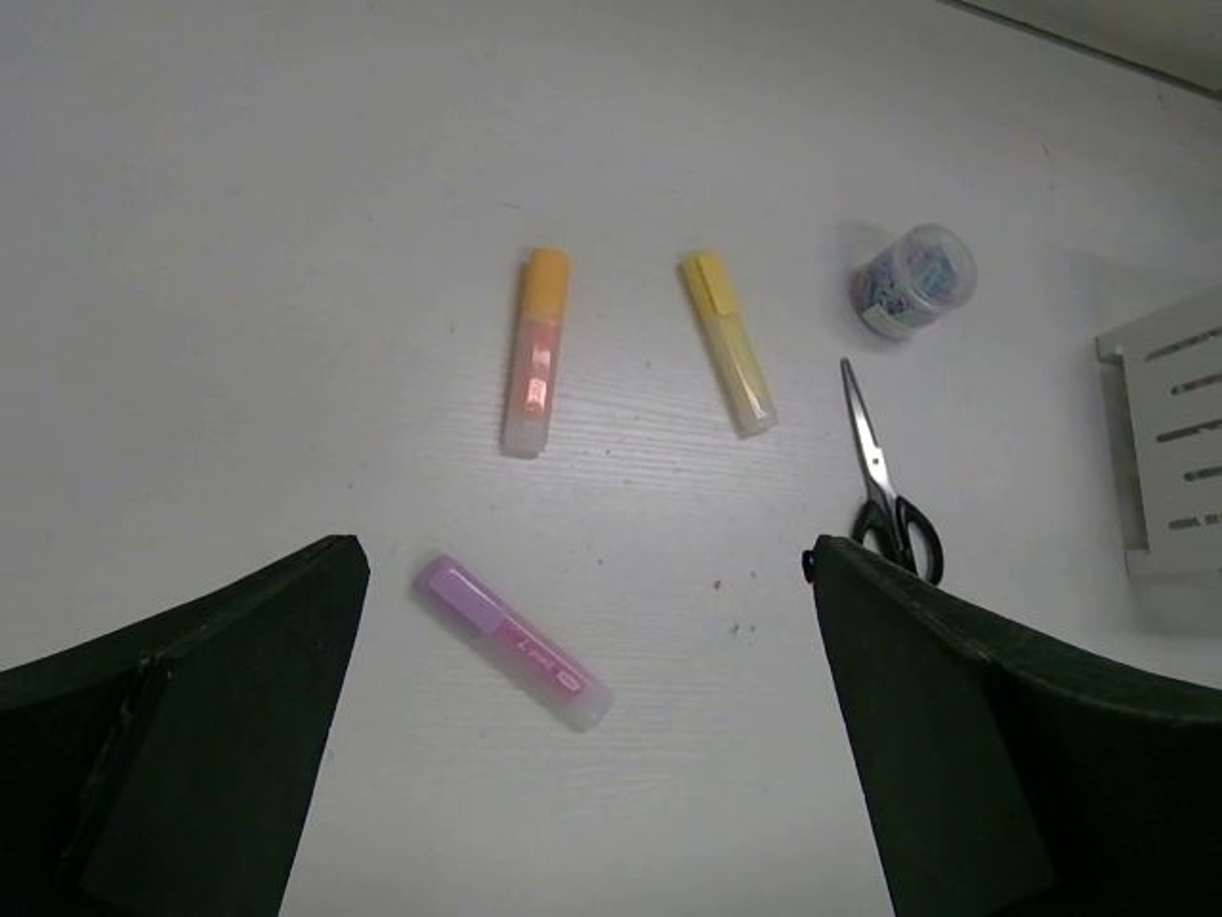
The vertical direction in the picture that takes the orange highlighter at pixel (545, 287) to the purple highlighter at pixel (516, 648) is down.
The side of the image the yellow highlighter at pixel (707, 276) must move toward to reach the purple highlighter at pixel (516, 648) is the left.
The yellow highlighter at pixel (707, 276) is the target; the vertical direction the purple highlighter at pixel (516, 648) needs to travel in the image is up.
